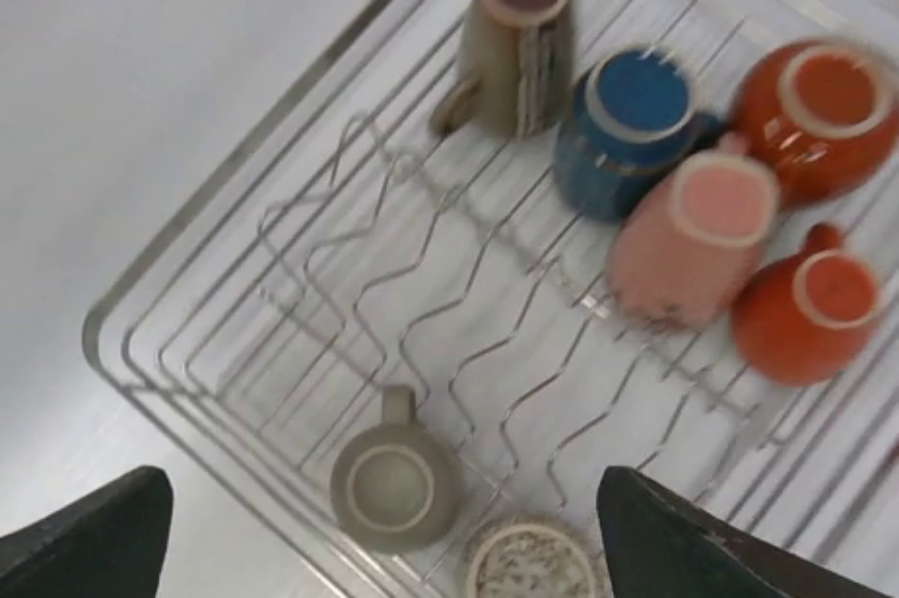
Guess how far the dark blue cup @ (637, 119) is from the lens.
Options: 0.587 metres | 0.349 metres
0.349 metres
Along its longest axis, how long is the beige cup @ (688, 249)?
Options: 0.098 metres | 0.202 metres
0.098 metres
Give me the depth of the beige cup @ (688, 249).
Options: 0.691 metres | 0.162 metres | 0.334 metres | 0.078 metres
0.334 metres
